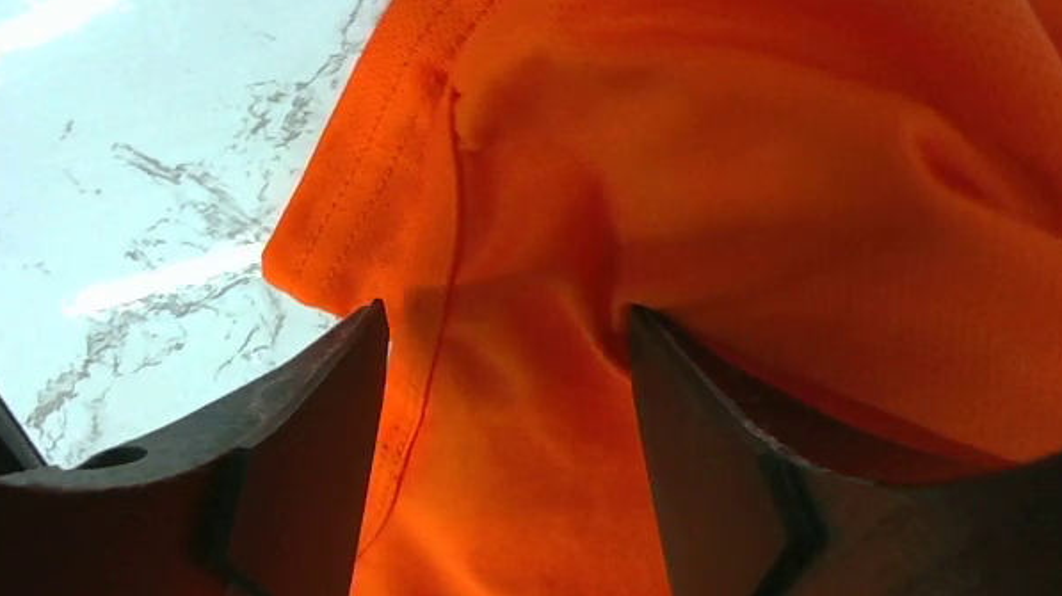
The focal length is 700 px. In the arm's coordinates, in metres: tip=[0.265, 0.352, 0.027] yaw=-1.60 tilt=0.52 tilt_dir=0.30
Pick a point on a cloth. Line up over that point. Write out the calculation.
Cloth: pixel (724, 66)
Where the gripper would land: (505, 326)
Offset right in the picture ~ 0.038 m
Offset up in the picture ~ 0.058 m
Picture right, in the arm's axes = (cos(yaw), sin(yaw)) = (cos(-1.60), sin(-1.60)) = (-0.029, -1.000)
Picture up, in the arm's axes = (-sin(yaw), cos(yaw)) = (1.000, -0.029)
Move = offset right * picture right + offset up * picture up = 0.038 * (-0.029, -1.000) + 0.058 * (1.000, -0.029) = (0.057, -0.040) m
New position = tip + move = (0.265, 0.352) + (0.057, -0.040) = (0.322, 0.312) m
Distance to move = sqrt(0.057**2 + (-0.040)**2) = 0.070 m
Already lined up (within 0.02 m)? 0.070 >= 0.02, so no
